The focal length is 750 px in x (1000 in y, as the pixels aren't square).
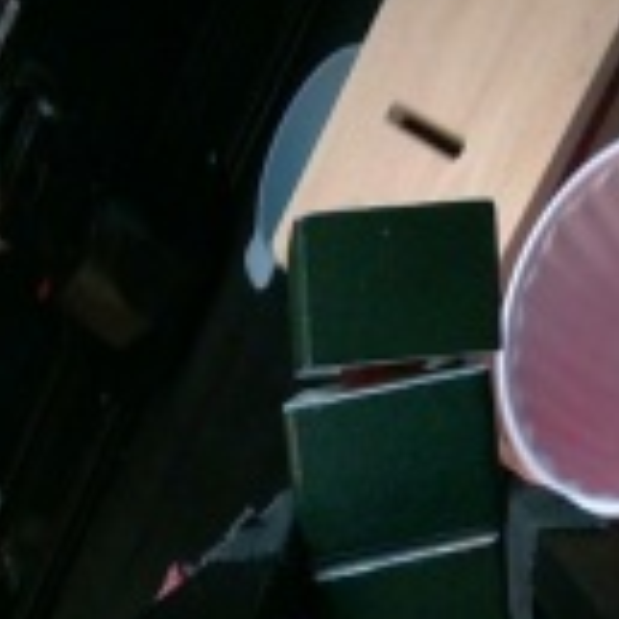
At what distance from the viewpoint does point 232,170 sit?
65.7cm

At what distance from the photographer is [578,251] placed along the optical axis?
0.867ft

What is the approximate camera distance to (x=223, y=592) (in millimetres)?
100

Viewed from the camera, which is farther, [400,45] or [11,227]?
[11,227]

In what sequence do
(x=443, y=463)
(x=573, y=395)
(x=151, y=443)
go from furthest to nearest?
(x=151, y=443), (x=573, y=395), (x=443, y=463)

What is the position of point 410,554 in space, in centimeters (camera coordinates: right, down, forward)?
(1.7, 3.1, 12.5)

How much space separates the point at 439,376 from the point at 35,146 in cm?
54.5

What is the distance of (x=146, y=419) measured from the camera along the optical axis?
2.153 feet

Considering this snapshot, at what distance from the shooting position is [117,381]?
669 millimetres

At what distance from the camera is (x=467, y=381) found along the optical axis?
126 mm

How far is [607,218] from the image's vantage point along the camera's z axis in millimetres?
260

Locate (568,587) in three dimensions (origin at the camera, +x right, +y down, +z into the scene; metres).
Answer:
(0.035, 0.028, 0.096)

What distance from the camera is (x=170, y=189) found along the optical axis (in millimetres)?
673

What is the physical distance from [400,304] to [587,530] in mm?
42

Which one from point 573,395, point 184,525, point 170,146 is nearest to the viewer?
point 573,395

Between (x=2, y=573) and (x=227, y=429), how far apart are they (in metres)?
0.380

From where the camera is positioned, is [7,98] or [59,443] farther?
[59,443]

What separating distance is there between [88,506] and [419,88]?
45.6 centimetres

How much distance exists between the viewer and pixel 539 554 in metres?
0.107

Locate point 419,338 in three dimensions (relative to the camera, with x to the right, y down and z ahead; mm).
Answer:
(19, 4, 129)

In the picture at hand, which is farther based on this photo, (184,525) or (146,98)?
(146,98)

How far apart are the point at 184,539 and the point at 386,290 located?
0.459 meters
